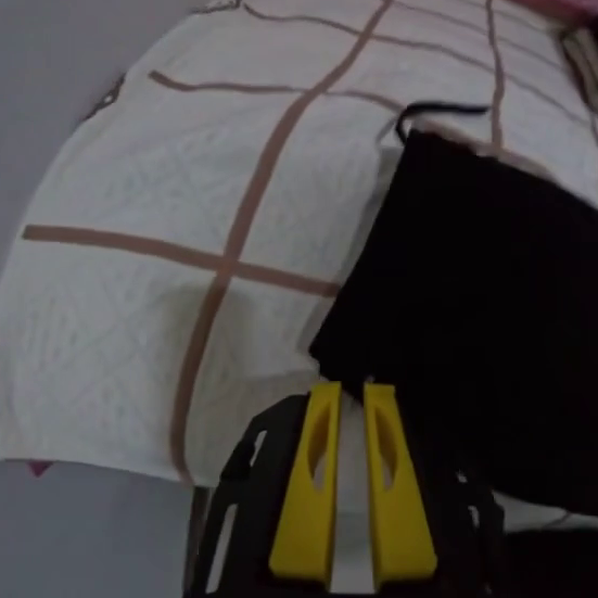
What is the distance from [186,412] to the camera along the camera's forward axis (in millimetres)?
241

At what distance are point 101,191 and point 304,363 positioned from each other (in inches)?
9.92

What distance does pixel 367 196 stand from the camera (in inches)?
11.08

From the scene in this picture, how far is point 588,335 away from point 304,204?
312mm

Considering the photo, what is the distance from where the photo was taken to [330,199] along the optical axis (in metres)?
0.280

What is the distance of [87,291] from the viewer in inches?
9.65

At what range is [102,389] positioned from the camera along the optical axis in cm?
23.9

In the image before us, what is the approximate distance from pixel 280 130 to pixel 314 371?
231 millimetres

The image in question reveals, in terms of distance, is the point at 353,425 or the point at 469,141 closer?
the point at 353,425

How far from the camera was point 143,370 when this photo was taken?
245 mm

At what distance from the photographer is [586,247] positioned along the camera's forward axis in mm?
243

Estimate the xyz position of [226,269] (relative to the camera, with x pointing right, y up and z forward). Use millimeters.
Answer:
(-63, 27, 269)

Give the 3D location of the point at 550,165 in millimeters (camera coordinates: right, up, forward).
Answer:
(312, 205, 306)

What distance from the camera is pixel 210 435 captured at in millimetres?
238

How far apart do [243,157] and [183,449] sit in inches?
10.58

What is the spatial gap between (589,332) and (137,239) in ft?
1.465

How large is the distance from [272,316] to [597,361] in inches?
13.21

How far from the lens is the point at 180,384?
24.5 centimetres

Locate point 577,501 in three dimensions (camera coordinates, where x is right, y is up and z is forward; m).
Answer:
(0.299, -0.193, 0.181)
